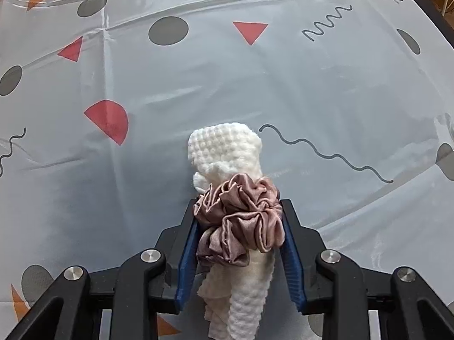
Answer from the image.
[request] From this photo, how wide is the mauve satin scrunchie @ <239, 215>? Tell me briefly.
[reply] That'd be about 34 mm.
